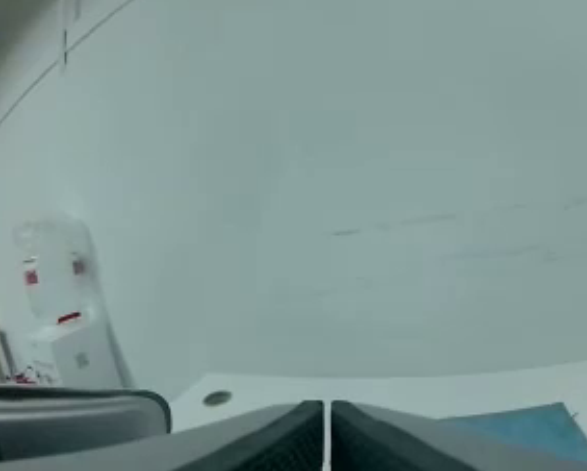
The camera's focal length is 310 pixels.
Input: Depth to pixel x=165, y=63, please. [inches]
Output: It's roughly 40.5 in from the lens.
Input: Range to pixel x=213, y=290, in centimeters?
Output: The camera is 103.5 cm from pixel x=213, y=290.
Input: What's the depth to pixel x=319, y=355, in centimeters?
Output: Looks like 89.3 cm.
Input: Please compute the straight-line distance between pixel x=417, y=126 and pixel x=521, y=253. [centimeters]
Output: Looks like 41.0 cm.
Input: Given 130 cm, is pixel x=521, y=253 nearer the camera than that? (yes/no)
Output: yes
